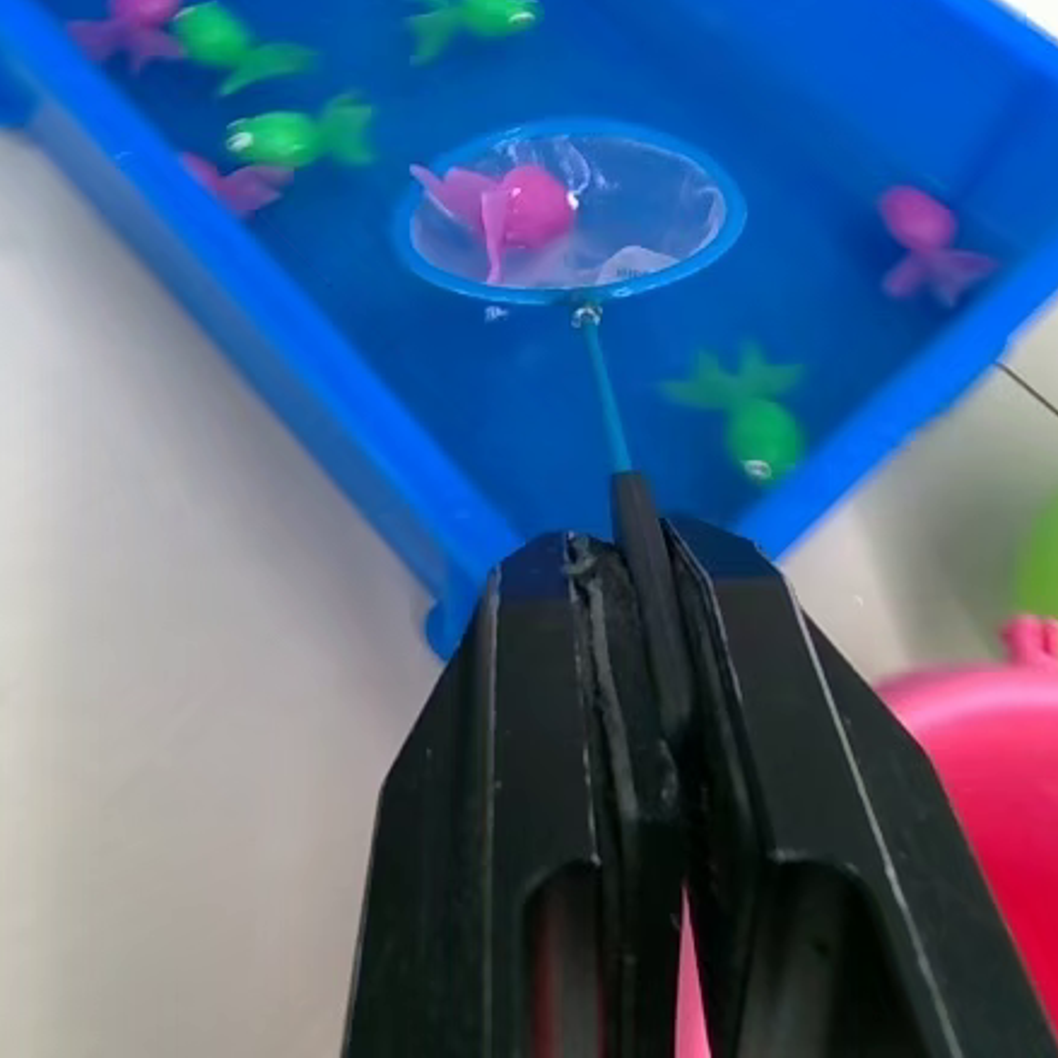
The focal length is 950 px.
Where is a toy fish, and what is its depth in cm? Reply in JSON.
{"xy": [208, 27], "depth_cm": 26.2}
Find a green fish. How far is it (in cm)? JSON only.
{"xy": [492, 10], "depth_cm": 28.1}
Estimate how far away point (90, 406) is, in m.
0.239
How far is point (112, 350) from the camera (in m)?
0.245
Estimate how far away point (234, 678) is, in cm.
21.7
